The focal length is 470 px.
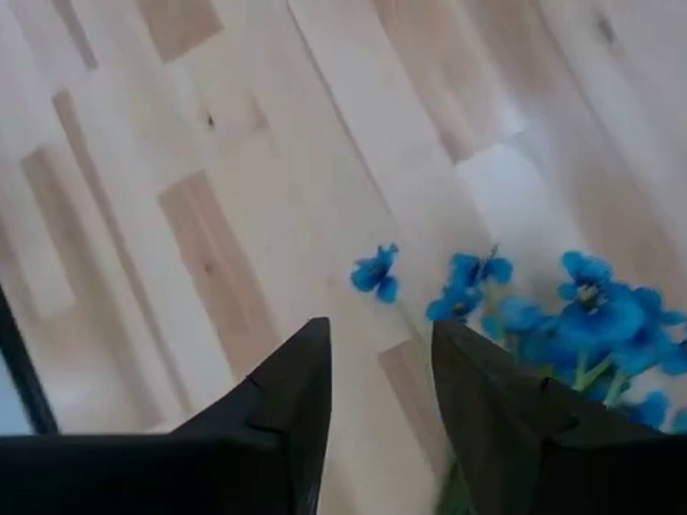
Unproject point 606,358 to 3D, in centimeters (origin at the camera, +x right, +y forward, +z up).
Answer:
(11.1, 19.4, -4.3)

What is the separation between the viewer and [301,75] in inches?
11.13

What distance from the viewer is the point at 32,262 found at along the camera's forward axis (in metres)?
0.33

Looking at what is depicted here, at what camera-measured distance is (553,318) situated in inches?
9.25

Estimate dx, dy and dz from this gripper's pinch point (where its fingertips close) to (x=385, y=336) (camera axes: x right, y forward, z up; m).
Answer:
(0.015, 0.164, -0.028)

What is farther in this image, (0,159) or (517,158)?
(0,159)

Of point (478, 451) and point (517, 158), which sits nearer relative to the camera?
point (478, 451)

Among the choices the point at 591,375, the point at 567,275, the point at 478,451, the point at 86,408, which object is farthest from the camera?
the point at 86,408

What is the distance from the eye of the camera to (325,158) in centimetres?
28.0

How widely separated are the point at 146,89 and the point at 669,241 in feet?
1.07

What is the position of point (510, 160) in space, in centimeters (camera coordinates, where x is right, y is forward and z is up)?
(9.3, 25.7, 5.4)

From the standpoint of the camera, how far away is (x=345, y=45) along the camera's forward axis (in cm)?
27.6

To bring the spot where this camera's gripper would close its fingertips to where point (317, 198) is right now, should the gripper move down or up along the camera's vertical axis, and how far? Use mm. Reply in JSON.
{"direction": "up", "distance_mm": 55}

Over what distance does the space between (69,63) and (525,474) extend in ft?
1.23

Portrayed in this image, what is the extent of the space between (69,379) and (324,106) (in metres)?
0.26

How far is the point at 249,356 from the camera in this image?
0.959 feet

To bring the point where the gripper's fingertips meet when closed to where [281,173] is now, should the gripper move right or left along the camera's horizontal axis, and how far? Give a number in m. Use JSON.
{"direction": "left", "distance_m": 0.048}

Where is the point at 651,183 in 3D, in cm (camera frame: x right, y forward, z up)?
(16.2, 24.2, 3.9)

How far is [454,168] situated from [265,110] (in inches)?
4.79

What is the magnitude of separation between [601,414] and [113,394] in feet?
1.07

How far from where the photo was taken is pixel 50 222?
323 mm

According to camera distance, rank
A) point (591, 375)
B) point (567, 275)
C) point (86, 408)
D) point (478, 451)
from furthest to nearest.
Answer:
point (86, 408), point (567, 275), point (591, 375), point (478, 451)

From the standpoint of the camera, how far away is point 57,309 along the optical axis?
324mm

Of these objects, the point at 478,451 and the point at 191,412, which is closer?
the point at 478,451

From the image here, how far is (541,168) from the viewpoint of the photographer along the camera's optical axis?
25.4cm

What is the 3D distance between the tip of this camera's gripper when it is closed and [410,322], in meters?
0.17

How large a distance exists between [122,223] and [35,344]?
114 millimetres
